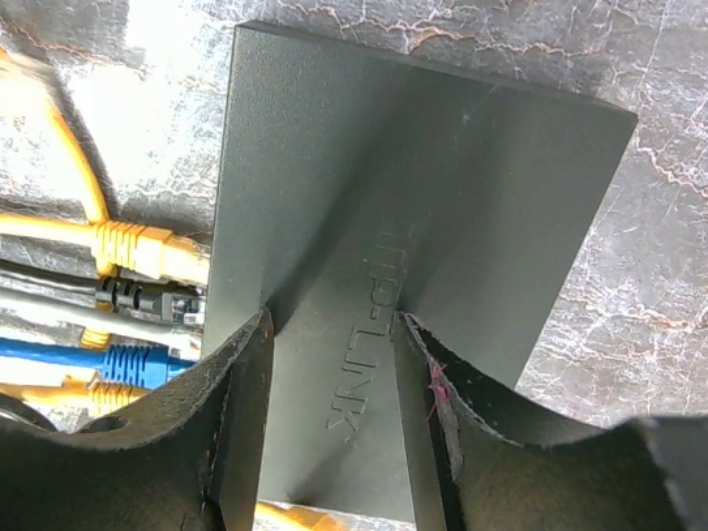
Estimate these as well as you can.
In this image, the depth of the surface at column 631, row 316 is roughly 0.182 m.
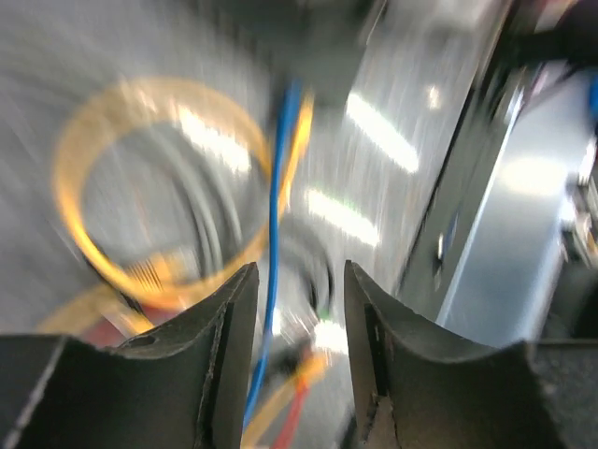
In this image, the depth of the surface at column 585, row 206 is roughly 0.840 m.
